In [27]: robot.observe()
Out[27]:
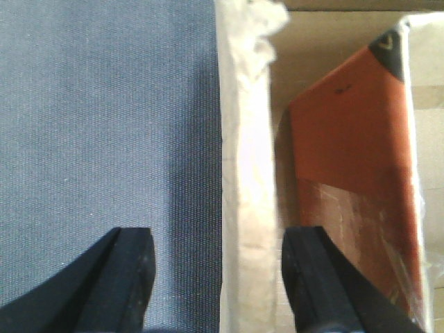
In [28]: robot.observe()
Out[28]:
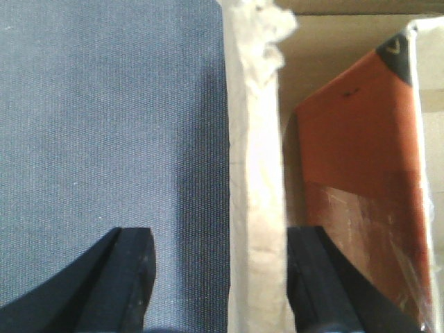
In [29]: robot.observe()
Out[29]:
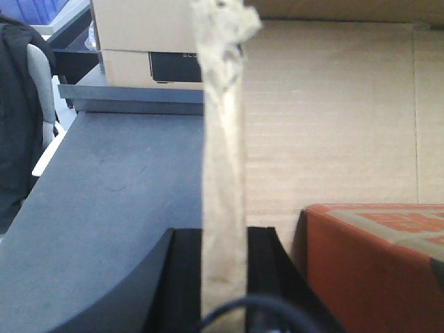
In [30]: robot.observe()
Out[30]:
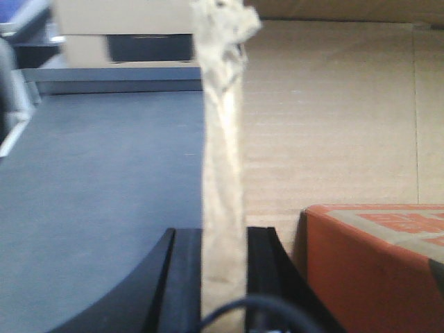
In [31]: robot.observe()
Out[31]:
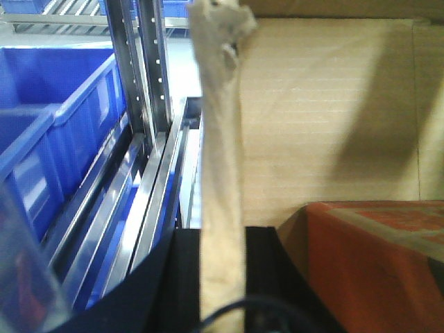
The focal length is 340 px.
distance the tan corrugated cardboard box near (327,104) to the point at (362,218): 9.6 centimeters
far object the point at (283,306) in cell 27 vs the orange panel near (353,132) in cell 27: The point at (283,306) in cell 27
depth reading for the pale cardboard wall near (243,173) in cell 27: 7.5 centimeters
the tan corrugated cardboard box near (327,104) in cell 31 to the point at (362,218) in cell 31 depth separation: 5.9 centimeters
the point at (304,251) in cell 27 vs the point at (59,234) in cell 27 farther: The point at (59,234) in cell 27
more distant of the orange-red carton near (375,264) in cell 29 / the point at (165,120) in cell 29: The point at (165,120) in cell 29
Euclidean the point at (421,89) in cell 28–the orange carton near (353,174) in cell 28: 7.7 centimeters
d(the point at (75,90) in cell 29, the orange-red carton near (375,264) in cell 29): 80.0 centimeters
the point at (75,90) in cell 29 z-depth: 82.3 centimeters
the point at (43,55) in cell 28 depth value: 25.7 centimeters
